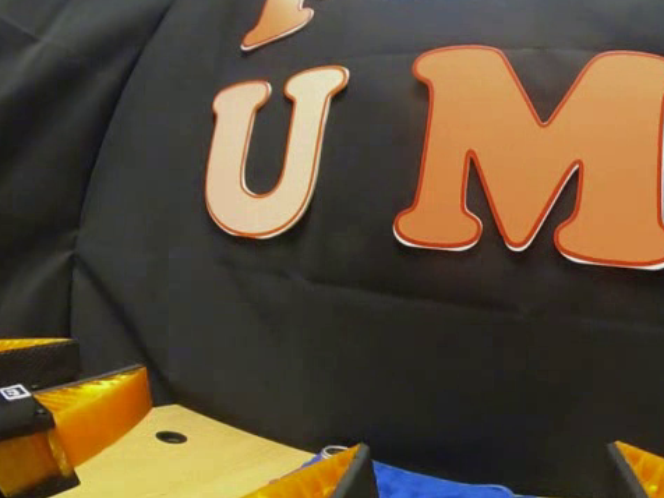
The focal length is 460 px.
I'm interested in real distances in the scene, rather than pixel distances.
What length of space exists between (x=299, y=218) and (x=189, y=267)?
25.9cm

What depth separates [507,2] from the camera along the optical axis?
1.800 feet

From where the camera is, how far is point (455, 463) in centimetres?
52.9

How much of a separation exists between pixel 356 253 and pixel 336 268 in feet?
0.13

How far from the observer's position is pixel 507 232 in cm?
49.2

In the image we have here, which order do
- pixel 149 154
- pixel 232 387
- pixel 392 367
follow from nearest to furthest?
pixel 392 367, pixel 232 387, pixel 149 154

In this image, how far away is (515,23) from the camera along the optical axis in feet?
1.75

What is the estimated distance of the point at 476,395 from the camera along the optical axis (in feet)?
1.68

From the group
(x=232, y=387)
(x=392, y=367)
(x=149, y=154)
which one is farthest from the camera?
(x=149, y=154)

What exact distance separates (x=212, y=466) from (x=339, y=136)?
1.862 ft

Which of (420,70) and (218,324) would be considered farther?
(218,324)

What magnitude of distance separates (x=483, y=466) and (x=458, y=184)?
0.43 metres

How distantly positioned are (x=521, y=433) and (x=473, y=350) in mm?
140

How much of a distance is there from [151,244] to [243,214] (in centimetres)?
24.8

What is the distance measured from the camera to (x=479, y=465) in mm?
513

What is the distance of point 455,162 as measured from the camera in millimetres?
536

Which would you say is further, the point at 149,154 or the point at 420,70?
the point at 149,154

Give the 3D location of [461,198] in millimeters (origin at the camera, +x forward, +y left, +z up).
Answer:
(528, -156, 71)

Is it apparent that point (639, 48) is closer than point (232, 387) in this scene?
Yes

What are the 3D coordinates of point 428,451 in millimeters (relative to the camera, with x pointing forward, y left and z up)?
(548, -114, -316)

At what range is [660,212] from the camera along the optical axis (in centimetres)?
40.0

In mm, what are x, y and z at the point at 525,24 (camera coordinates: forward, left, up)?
(526, -249, 376)

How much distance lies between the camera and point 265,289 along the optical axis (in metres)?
0.69
